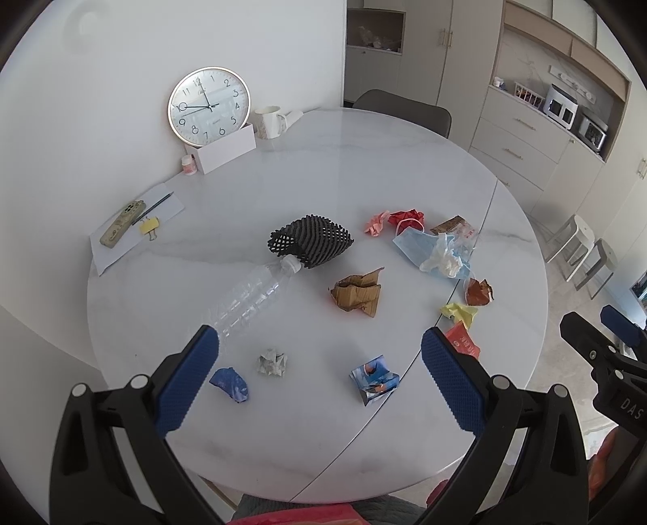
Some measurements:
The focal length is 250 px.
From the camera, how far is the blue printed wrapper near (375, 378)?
~12.0 inches
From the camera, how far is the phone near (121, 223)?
~19.8 inches
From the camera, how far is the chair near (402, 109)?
~35.0 inches
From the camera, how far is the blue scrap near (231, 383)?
~11.3 inches
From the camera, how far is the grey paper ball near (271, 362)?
~12.4 inches
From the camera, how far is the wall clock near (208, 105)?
~22.1 inches
